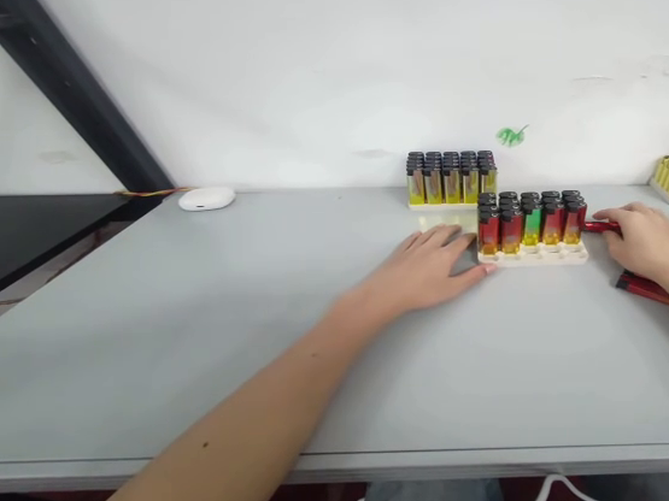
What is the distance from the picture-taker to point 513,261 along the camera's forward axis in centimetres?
38.3

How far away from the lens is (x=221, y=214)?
2.011ft

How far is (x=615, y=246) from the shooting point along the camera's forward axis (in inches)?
13.04

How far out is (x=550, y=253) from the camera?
14.79 inches

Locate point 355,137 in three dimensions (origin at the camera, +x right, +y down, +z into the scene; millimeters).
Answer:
(20, -194, 508)

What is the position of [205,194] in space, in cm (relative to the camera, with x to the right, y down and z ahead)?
(-16.4, -10.7, 61.4)

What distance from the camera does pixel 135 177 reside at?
0.657 meters

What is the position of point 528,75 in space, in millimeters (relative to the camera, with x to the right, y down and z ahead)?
(207, -263, 364)

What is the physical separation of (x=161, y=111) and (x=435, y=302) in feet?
1.550

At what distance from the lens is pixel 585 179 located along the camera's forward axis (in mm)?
482

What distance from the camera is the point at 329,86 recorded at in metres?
0.459

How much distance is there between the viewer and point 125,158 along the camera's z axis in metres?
0.622

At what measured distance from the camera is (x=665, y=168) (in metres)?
0.393
